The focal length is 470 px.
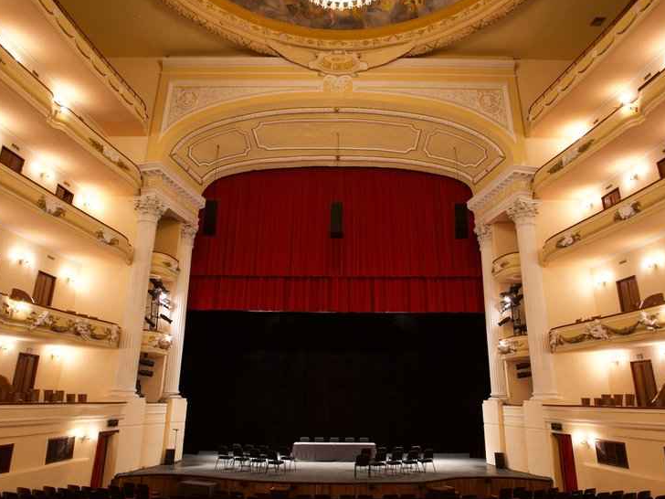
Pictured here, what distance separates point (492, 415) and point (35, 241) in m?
15.4

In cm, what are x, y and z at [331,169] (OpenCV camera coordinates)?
(-4, -338, 1969)

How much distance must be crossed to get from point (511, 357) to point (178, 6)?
51.5ft

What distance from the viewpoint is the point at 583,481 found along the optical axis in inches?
473

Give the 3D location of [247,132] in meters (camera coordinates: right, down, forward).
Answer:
(-3.25, -4.46, 17.87)

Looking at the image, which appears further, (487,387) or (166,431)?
(487,387)

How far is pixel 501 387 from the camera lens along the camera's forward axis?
16102mm

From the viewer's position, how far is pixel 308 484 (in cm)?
1190

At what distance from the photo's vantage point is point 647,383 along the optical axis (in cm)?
1303

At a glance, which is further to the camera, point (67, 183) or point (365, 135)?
point (365, 135)

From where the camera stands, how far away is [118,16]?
1550cm

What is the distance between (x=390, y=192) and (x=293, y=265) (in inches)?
199

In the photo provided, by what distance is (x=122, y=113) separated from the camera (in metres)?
15.6

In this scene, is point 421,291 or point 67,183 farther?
point 421,291

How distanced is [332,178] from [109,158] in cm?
859

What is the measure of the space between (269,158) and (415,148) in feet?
19.6

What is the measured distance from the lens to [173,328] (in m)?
16.7

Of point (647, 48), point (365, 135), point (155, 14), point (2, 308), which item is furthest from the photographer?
point (365, 135)

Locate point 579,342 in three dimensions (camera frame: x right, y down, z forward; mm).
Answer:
(6862, 2564, 12935)

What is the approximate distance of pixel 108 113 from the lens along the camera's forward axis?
15.6m

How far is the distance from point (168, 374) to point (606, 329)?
537 inches

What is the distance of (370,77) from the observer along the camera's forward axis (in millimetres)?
16871

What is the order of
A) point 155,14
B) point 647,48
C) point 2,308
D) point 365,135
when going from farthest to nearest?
point 365,135 → point 155,14 → point 647,48 → point 2,308
